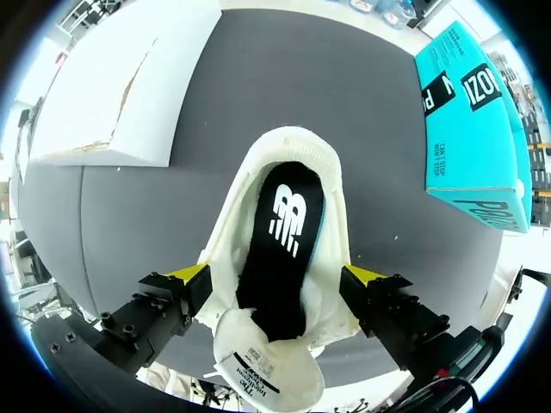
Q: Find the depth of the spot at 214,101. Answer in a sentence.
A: The spot at 214,101 is at a depth of 18.6 cm.
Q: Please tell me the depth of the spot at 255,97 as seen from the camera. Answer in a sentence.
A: The photo places the spot at 255,97 at a depth of 18.8 cm.
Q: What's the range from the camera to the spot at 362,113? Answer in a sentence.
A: Measured from the camera, the spot at 362,113 is 19.4 cm away.
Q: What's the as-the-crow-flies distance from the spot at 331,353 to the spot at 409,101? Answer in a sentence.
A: The spot at 331,353 and the spot at 409,101 sit about 41.9 cm from each other.
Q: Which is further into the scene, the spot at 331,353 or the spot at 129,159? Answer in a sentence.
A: Looking at the spot at 331,353 and the spot at 129,159, the one further back is the spot at 331,353.
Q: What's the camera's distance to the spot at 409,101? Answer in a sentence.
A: The camera depth at the spot at 409,101 is 19.7 cm.
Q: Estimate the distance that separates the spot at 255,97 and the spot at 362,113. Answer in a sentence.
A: Taking depth into account, the spot at 255,97 and the spot at 362,113 are 13.4 cm apart.
